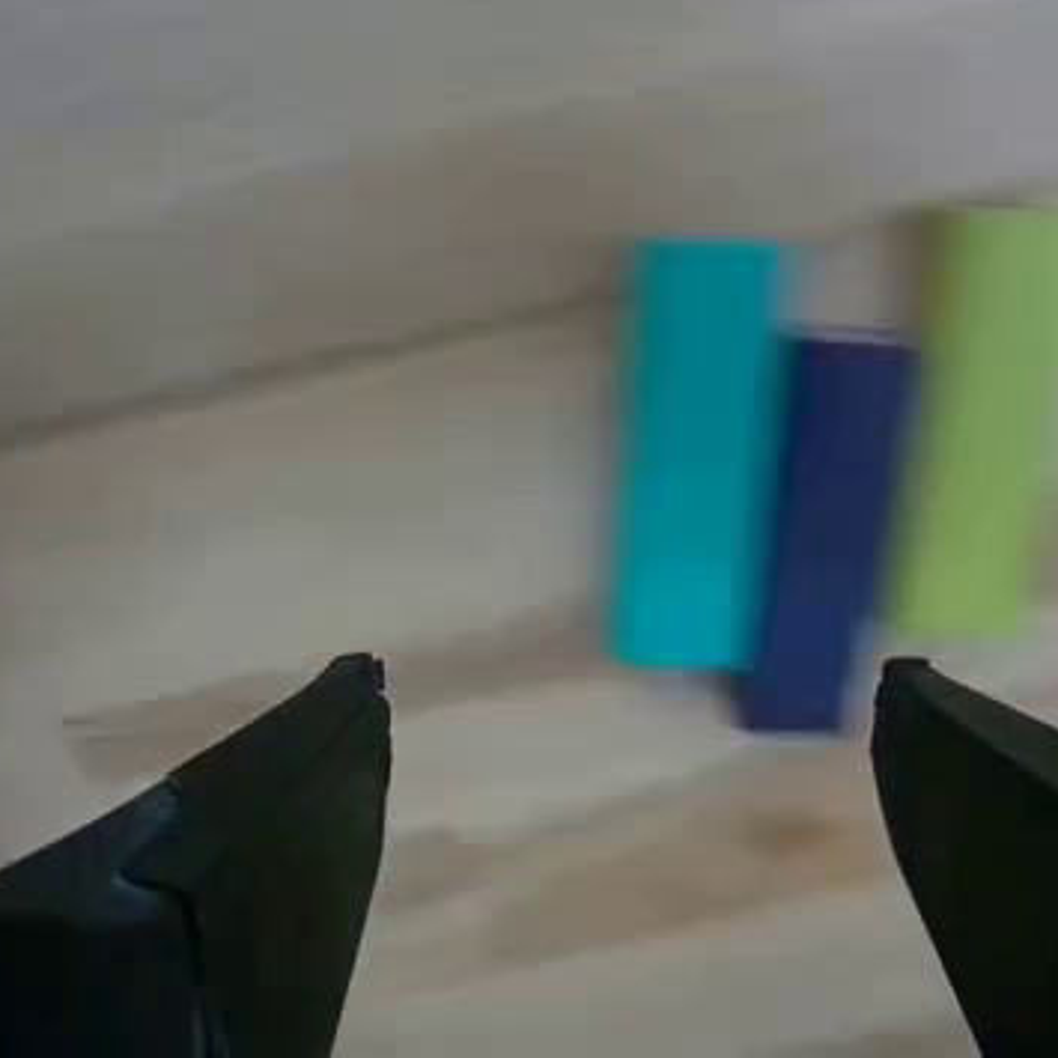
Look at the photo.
Query: Once the picture is given a quarter turn to the left, is the dark purple block @ (815, 529) positioned higher or lower than the yellow-green block @ (987, 412)?
Result: lower
Query: To put the cyan block @ (695, 451) on the opposite side of the yellow-green block @ (987, 412) in the camera's view, should it be moved left or right?
Result: right
Query: For the dark purple block @ (815, 529) to come late in a sideways sweep across the picture, which side should the sweep start on, right or left?
Result: left
